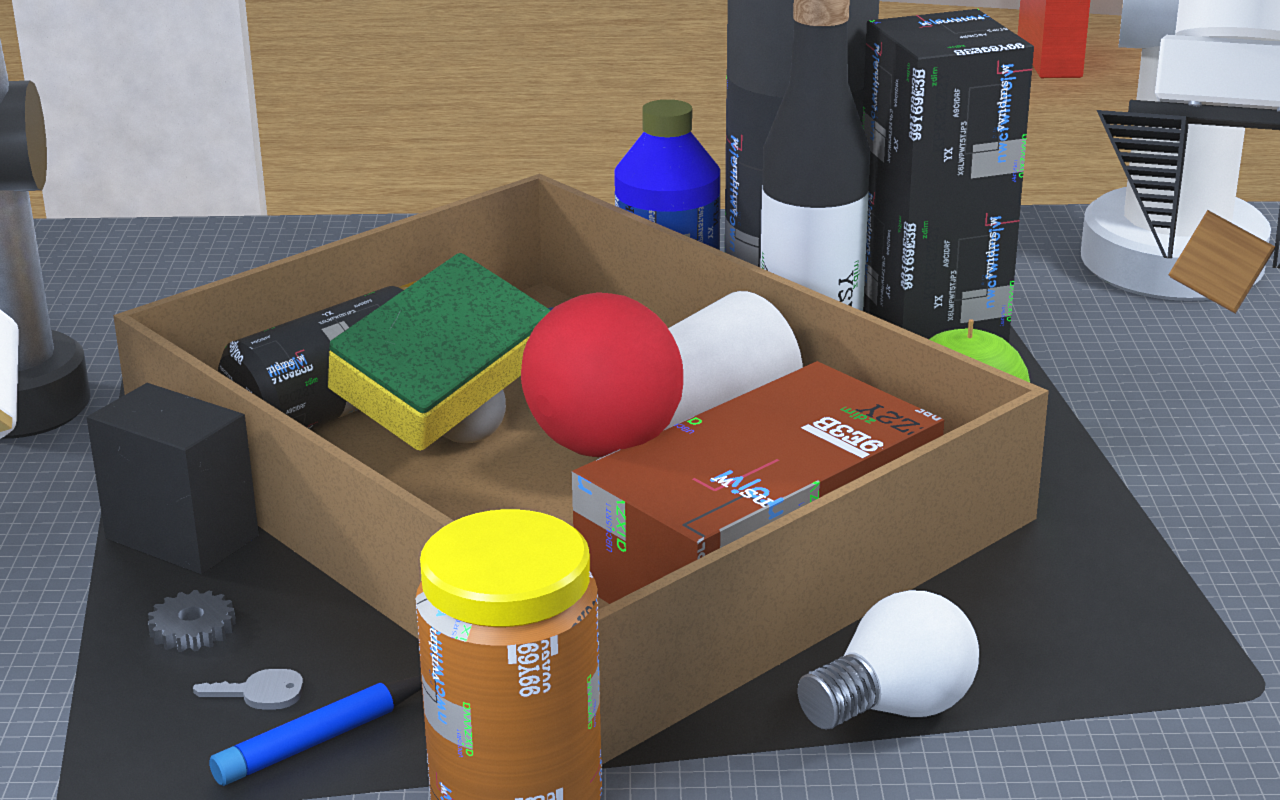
dist the spot at (107,407) to the sponge @ (435,350)? No need to be exact. -> ~17 cm.
Could you check which is nearer to the camera, the bottle @ (817,164) or the spot at (598,520)? -> The spot at (598,520).
Depth estimate for the gear @ (191,620), please. No need to be exact. -> ~96 cm.
Which one is closer up, the cube @ (1221,261) or the sponge @ (435,350)? -> The cube.
how far away is the spot at (118,469) from the camera in this shot
No need to be exact. -> ~101 cm.
Length of the straight line joining the bottle @ (817,164) and the cube @ (1221,261)? No need to be exact. -> ~34 cm.
how much behind the spot at (1094,249) is the spot at (578,180)
No need to be exact. -> ~224 cm.
